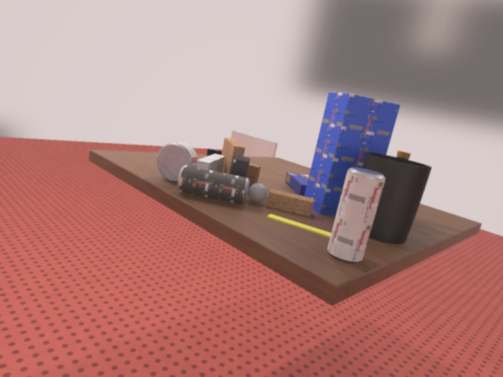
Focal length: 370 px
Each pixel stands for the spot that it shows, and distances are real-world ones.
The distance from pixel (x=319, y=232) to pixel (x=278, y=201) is 128 millimetres.
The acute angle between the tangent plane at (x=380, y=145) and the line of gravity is 0°.
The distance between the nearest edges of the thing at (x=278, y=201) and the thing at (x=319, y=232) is 57 millimetres.
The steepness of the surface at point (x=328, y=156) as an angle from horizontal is 90°.
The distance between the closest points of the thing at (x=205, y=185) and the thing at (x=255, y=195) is 6 millimetres.
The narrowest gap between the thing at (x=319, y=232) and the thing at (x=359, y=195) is 45 millimetres.
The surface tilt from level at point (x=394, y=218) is 87°.
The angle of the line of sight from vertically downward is 77°.
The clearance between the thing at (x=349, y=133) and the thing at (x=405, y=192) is 20 millimetres.
